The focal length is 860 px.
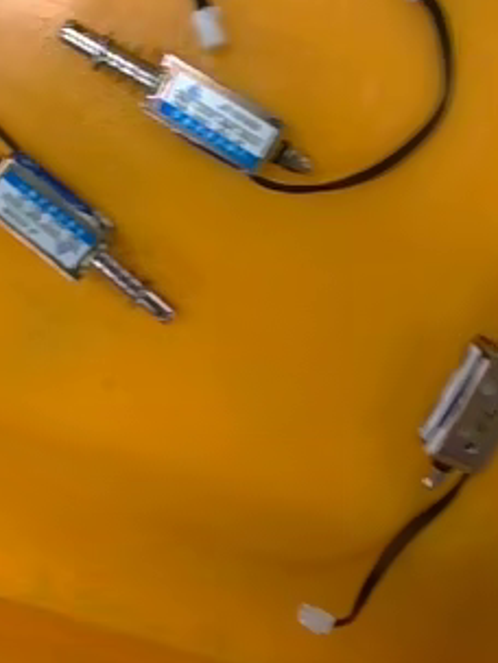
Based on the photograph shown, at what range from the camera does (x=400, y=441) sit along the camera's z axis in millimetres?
229

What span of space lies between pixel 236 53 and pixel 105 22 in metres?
0.031

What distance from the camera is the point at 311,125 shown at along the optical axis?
0.678 feet

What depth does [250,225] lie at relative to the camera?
0.212 meters

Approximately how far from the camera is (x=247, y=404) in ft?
0.738

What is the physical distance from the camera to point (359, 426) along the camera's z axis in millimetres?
228

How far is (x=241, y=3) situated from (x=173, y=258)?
0.060m

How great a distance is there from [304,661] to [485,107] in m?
0.157

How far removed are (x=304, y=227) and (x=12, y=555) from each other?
12.0 cm

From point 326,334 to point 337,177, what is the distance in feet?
0.128

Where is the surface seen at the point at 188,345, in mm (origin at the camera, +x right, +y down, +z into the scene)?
(-16, 4, 220)

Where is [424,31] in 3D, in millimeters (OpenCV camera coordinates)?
(39, -68, 203)

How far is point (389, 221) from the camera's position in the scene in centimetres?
21.4

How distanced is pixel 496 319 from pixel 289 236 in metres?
0.056

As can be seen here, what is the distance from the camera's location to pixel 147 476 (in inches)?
9.02

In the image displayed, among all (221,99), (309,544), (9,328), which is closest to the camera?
(221,99)

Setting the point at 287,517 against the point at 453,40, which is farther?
the point at 287,517

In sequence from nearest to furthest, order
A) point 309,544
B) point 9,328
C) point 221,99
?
1. point 221,99
2. point 9,328
3. point 309,544

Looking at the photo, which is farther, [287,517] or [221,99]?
[287,517]

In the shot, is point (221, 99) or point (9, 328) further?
point (9, 328)

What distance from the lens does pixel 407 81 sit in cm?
20.5

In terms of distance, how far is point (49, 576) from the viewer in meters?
0.236

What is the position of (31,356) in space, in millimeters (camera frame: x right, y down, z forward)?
(-56, 7, 219)
